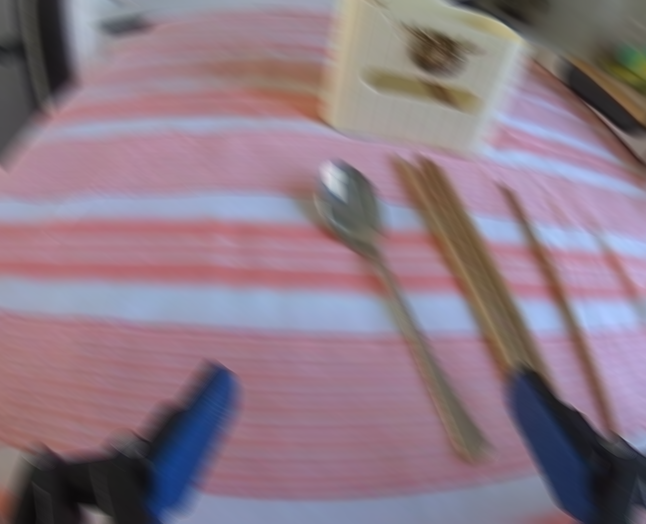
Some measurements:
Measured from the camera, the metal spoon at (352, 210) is 228 mm away.
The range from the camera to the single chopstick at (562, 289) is 219 mm.
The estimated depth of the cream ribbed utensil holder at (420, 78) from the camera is 259 mm.
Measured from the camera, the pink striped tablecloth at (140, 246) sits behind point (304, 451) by 64 mm.
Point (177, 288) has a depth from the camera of 195 mm.
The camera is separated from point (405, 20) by 223 mm.
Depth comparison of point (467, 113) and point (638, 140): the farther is point (638, 140).
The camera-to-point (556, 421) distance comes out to 69 mm.
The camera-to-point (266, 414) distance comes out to 157 mm.
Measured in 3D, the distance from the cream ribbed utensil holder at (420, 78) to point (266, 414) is 265 mm.
